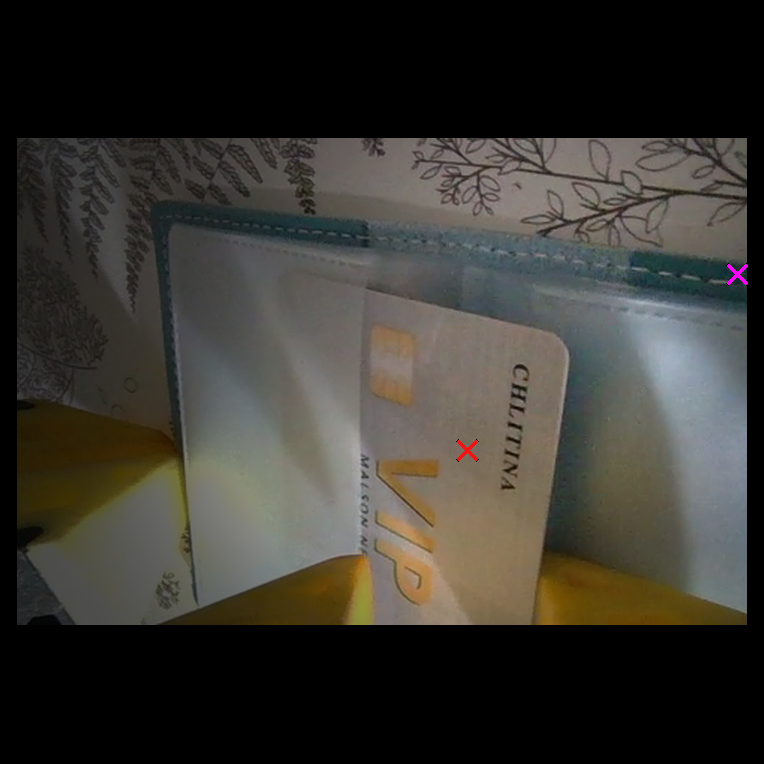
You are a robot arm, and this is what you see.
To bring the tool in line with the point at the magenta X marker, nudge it right.
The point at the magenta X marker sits 7.1 cm from the camera.
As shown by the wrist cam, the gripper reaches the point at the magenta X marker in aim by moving up.
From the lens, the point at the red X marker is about 8.2 cm away.
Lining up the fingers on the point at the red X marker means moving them 0.2 cm right and 2.6 cm up.
